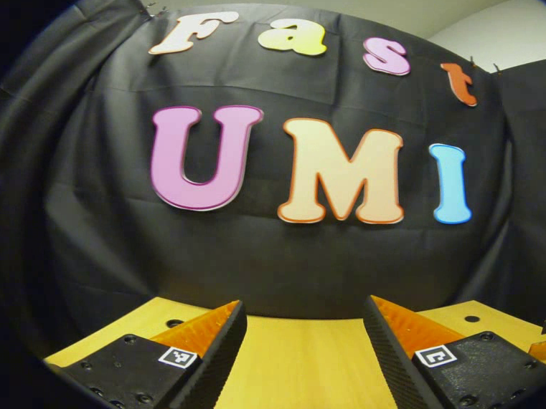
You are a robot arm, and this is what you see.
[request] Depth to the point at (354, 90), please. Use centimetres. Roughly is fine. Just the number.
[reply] 50
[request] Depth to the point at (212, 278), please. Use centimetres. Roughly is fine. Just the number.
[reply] 51
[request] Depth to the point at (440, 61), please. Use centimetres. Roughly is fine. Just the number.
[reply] 46
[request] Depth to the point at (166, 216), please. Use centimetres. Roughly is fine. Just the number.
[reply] 50
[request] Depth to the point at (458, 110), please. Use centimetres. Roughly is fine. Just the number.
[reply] 48
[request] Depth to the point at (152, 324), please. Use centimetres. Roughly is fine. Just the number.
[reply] 43
